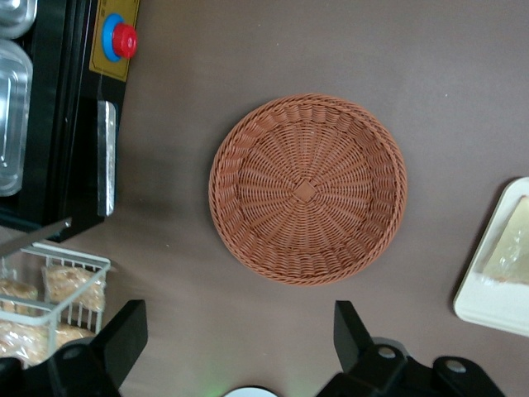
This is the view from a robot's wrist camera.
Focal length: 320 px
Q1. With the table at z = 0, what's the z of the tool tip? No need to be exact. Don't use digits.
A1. fifteen inches

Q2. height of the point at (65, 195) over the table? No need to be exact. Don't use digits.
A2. five inches

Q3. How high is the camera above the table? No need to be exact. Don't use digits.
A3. twenty-one inches

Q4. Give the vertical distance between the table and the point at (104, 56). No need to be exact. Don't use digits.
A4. three inches

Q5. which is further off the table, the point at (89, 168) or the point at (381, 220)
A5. the point at (89, 168)

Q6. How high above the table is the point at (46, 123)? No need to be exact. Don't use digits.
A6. six inches

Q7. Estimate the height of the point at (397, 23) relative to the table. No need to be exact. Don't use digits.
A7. zero inches

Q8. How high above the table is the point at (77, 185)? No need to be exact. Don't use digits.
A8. four inches

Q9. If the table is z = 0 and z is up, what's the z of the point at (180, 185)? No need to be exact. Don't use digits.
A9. zero inches

